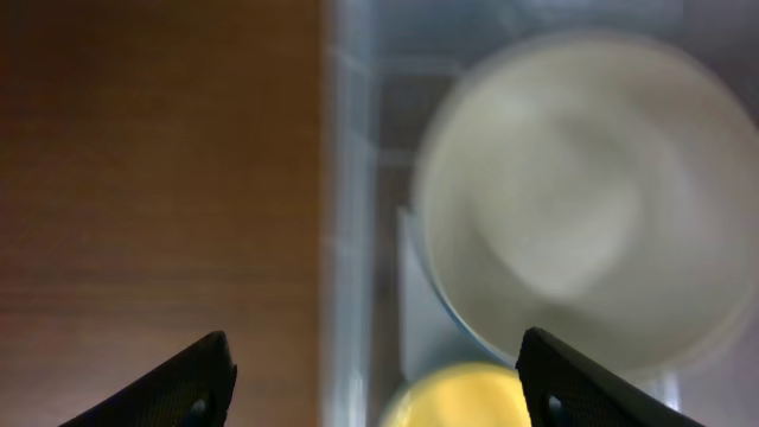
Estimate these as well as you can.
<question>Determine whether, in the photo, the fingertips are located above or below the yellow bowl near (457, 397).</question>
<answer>above</answer>
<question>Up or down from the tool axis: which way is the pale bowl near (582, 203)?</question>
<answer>down</answer>
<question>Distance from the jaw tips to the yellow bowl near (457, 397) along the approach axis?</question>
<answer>about 10.5 centimeters</answer>
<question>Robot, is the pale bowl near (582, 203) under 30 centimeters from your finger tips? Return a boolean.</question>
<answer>true</answer>
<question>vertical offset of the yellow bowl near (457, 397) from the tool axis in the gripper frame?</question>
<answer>down 15.0 centimeters</answer>
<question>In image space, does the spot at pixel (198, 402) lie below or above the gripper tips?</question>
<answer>below</answer>
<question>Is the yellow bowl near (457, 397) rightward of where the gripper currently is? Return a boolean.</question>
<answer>true</answer>
